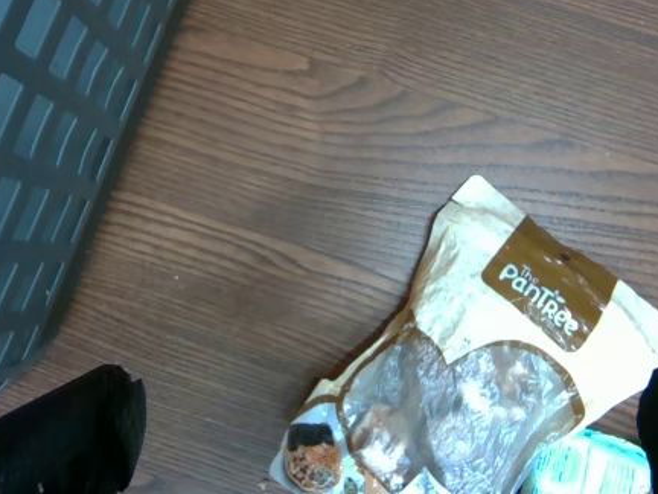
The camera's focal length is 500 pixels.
forward reach from the jaw tips to the snack pouch (mm)	156
sideways move to the snack pouch (mm; use signs: + is right)	86
